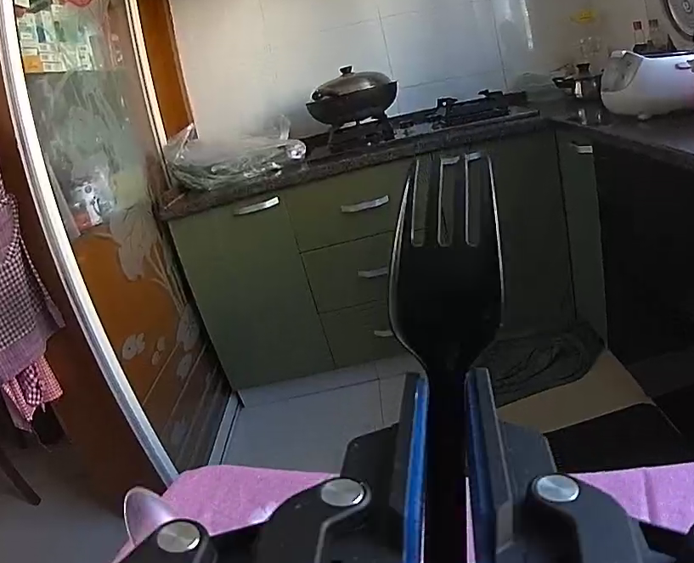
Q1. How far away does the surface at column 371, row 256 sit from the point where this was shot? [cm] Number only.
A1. 166.2

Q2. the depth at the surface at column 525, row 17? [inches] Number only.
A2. 72.1

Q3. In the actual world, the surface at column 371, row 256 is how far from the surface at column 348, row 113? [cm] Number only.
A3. 48.2

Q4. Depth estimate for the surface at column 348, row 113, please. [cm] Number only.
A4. 167.2

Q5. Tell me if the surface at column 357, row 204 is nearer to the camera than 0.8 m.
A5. nope

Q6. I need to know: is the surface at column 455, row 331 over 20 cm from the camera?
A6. nope

